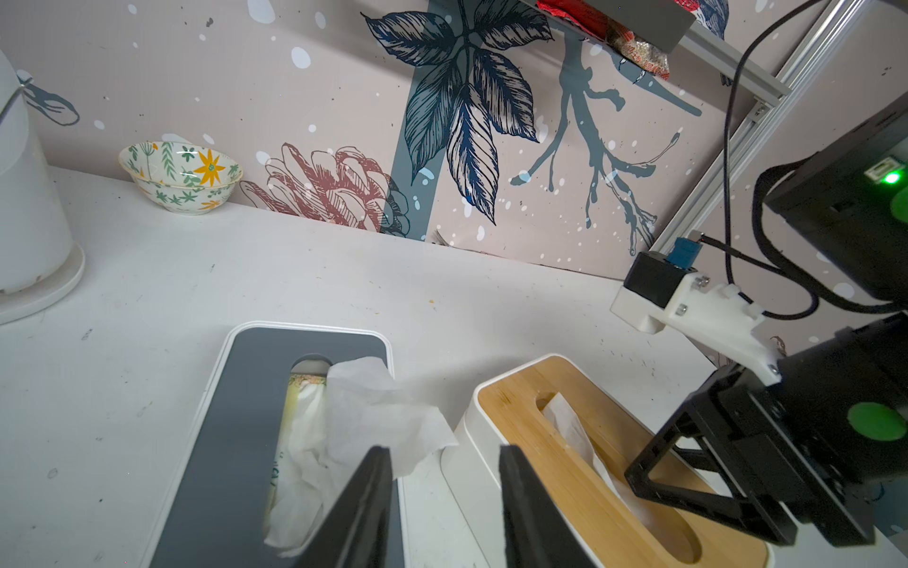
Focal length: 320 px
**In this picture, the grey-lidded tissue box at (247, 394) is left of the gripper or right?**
left

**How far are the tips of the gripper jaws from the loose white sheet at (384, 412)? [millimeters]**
106mm

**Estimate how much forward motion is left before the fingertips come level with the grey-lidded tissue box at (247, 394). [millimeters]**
91mm

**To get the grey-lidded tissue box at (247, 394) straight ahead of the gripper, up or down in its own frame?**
down

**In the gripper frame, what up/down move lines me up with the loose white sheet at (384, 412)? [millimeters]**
down 66mm

